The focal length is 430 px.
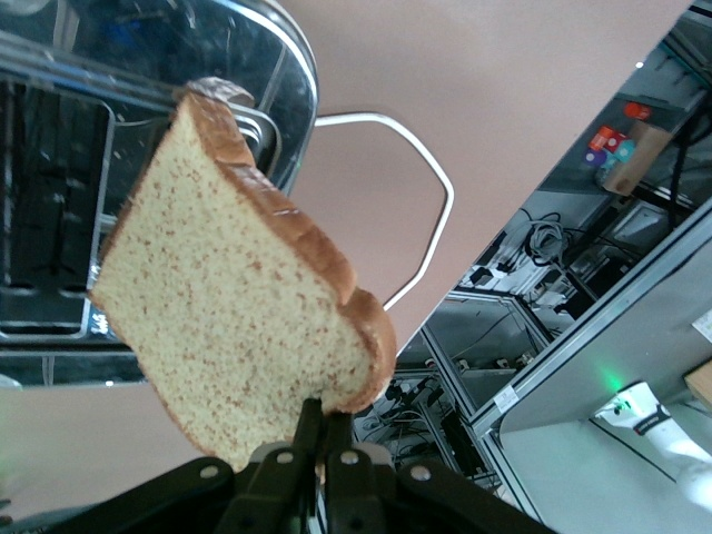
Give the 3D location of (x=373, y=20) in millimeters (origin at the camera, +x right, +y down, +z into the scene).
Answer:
(12, -208, 357)

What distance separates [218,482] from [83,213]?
148 millimetres

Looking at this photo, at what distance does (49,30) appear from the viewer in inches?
5.66

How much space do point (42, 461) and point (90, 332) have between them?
0.537 metres

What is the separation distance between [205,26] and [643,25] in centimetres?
49.8

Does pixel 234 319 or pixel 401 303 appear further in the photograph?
pixel 401 303

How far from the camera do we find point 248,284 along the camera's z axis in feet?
0.514

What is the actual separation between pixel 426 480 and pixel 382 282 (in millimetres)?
501

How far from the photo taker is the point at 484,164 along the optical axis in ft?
1.690

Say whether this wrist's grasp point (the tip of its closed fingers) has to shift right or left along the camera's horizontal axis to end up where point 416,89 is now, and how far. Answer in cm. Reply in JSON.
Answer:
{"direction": "right", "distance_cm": 6.7}

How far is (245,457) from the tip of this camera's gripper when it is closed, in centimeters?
4.4

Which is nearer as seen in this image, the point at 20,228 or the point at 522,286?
the point at 20,228

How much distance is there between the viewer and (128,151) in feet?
0.585

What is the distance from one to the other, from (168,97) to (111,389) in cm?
51.3

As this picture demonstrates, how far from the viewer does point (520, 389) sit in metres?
1.231

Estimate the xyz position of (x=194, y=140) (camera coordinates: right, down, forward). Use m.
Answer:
(-0.061, -0.048, 0.159)

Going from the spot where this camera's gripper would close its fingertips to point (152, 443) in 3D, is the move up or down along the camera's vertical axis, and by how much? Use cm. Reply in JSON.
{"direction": "down", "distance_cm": 21.9}

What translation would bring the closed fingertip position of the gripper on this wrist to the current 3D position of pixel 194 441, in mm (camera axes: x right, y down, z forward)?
(-66, 20, 35)

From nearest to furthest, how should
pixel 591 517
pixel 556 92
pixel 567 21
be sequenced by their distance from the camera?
1. pixel 567 21
2. pixel 556 92
3. pixel 591 517

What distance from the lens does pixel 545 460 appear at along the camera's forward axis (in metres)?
1.403

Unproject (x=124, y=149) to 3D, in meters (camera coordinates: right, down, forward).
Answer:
(-0.097, -0.049, 0.177)

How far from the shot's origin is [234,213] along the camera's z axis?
0.506 feet

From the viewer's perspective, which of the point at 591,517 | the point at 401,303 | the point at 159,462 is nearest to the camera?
the point at 401,303

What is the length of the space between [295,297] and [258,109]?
93 millimetres

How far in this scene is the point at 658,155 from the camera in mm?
1583

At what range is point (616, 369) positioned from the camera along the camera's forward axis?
1.358m

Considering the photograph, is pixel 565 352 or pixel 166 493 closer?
pixel 166 493
